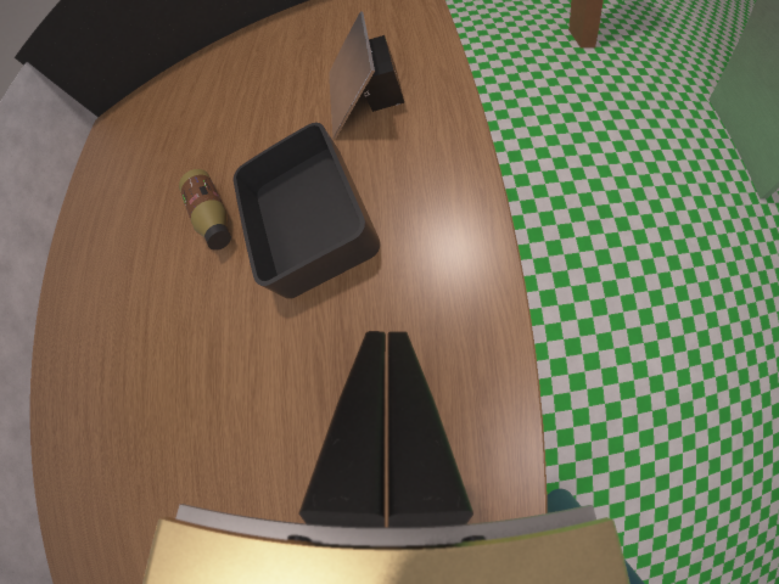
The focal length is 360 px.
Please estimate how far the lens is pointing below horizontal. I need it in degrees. 68°
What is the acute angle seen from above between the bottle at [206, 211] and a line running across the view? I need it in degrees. 54°
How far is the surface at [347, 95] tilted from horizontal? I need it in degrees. 48°
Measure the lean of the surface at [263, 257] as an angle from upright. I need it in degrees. 0°
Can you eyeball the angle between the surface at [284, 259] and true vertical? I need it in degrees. 90°
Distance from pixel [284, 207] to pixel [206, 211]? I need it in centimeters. 10 centimetres
